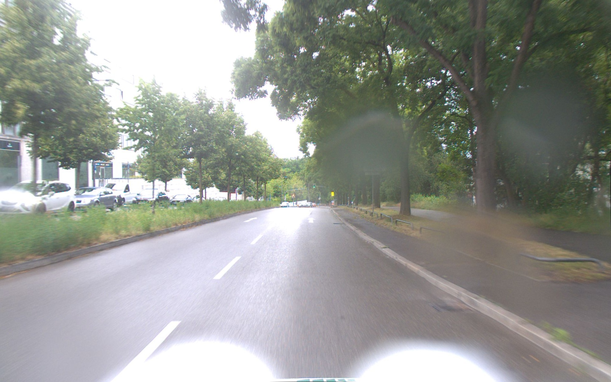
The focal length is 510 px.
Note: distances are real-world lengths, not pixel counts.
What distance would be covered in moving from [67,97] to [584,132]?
1748 centimetres

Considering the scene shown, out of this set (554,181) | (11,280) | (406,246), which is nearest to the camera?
(11,280)

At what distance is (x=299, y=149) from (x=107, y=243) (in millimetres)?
32741

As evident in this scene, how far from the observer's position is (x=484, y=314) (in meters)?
6.65

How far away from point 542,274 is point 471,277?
3.53ft

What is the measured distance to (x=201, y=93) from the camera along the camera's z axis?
29.2 m

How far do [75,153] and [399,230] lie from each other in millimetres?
23196

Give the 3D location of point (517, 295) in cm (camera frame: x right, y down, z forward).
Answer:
(281, 139, 696)

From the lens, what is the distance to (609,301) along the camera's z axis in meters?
6.42

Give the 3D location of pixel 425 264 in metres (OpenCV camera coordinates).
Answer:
(2.26, 1.43, 10.08)

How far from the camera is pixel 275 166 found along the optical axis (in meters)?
56.2

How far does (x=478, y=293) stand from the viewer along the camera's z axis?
723 cm

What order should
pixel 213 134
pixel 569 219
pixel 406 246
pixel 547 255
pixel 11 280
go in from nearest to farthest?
1. pixel 11 280
2. pixel 547 255
3. pixel 406 246
4. pixel 569 219
5. pixel 213 134

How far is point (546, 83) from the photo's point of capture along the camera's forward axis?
59.5 feet

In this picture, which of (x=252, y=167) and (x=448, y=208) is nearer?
(x=448, y=208)

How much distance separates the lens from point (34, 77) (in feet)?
37.4

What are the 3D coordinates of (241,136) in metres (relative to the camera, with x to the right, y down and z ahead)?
(-5.13, -3.65, 38.35)

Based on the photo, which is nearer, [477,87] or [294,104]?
[477,87]

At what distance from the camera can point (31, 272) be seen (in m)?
9.40

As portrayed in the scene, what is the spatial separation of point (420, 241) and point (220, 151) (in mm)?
19369

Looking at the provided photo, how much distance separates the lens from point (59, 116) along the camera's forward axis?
13.2 m

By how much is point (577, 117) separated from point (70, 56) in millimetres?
18849
